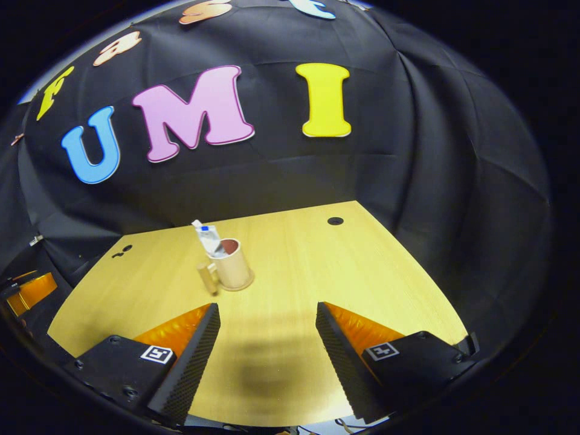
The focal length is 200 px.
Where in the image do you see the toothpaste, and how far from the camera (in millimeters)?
[208, 238], 357 millimeters

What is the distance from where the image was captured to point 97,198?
503 millimetres

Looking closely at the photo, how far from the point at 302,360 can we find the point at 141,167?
0.749 metres

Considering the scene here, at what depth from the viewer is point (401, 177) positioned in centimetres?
65.2

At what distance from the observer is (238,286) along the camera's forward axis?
1.338 ft

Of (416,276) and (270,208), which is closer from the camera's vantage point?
(416,276)

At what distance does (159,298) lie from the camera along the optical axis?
365 millimetres

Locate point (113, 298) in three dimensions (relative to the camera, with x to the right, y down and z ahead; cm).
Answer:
(-49.6, 26.8, 33.8)

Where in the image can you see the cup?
(234,266)

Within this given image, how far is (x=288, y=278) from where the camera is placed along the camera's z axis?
0.428 metres

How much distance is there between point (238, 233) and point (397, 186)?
0.631m

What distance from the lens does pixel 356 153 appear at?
630 millimetres

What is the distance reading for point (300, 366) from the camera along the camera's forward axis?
224 millimetres

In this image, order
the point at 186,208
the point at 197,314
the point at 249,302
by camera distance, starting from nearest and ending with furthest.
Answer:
the point at 197,314
the point at 249,302
the point at 186,208

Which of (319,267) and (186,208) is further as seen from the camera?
(186,208)

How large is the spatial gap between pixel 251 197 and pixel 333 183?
30.2 centimetres

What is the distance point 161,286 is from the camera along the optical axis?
1.332ft

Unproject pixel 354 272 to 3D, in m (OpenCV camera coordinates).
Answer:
(0.155, 0.141, 0.421)

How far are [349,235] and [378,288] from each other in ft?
0.745
